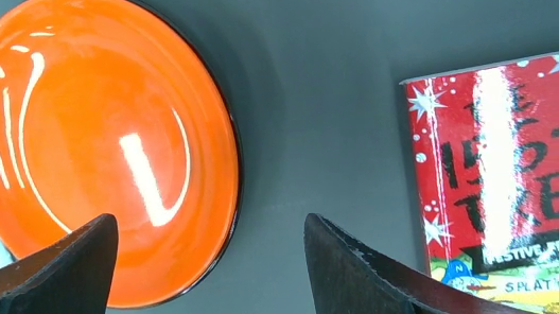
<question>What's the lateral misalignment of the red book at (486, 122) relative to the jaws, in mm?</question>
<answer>I need to move sideways to line up with the red book at (486, 122), and the move is 95 mm right.</answer>
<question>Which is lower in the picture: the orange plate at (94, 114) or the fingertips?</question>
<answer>The fingertips are lower in the picture.</answer>
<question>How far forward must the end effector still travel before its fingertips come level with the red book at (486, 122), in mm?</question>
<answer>Along the tool axis, the red book at (486, 122) sits beyond the tool tip by 21 mm.</answer>
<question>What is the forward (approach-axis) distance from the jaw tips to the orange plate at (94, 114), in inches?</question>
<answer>Looking down the gripper's axis, the fingertips are behind the orange plate at (94, 114) by 2.7 in.</answer>
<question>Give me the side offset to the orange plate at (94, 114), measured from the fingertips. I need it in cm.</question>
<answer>The sideways correction needed to align the end effector with the orange plate at (94, 114) is 5.7 cm left.</answer>
